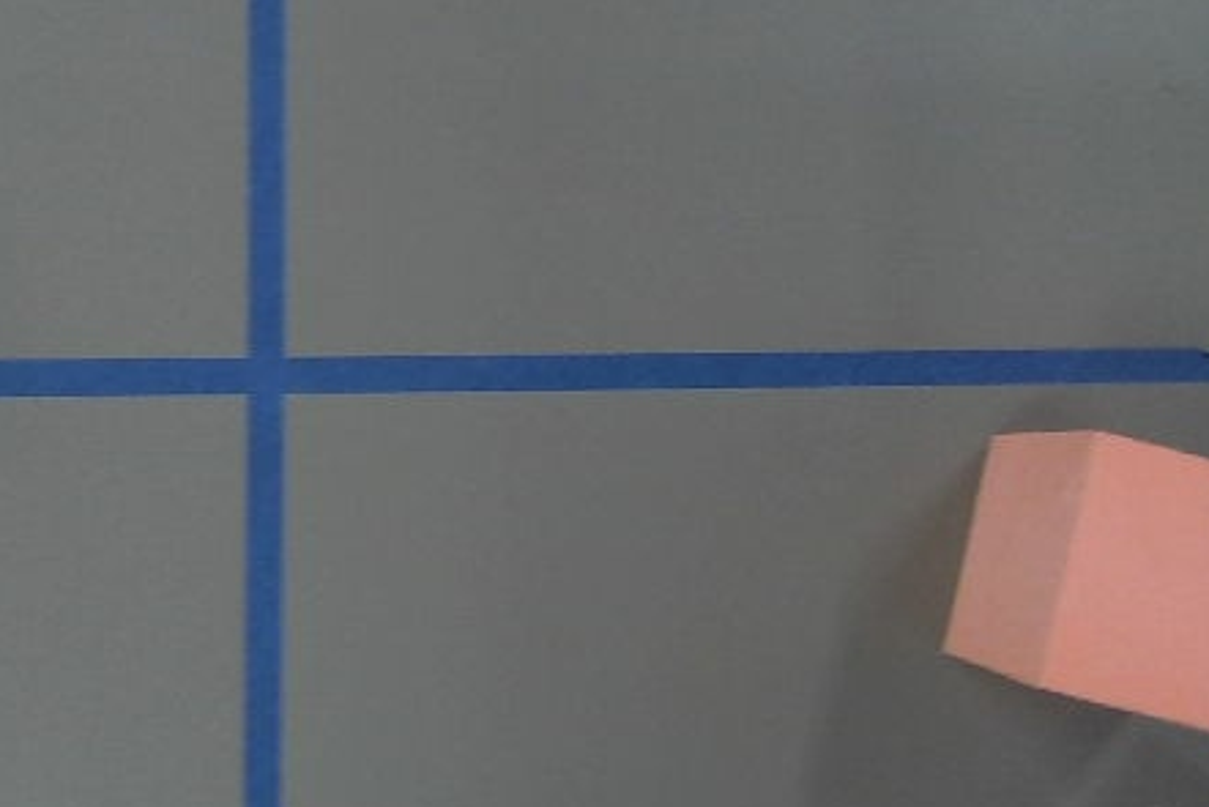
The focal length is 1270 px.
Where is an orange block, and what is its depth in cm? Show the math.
Location: (1133, 573)
Opposite edges: (1106, 705), (1169, 450)
Span in pixels = sqrt((1169 - 1106)^2 + (705 - 450)^2) = 263 px
Actual span: about 6.2 cm
Distance = focal length * actual span / span in pixels = 1270 * 6.2 / 263 = 29.9 cm
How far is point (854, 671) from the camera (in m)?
0.35
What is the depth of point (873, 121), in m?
0.36
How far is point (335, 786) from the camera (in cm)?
34.2
